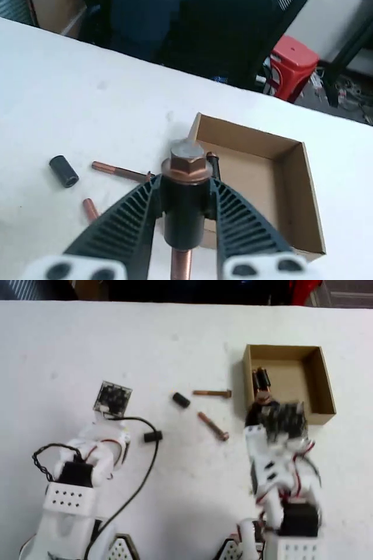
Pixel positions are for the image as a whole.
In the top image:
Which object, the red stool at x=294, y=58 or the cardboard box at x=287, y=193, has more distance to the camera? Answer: the red stool
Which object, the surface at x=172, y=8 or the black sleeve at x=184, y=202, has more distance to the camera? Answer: the surface at x=172, y=8
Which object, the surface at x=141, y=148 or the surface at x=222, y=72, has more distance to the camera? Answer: the surface at x=222, y=72
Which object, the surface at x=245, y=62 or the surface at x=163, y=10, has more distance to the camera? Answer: the surface at x=245, y=62
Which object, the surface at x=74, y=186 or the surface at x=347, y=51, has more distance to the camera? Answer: the surface at x=347, y=51
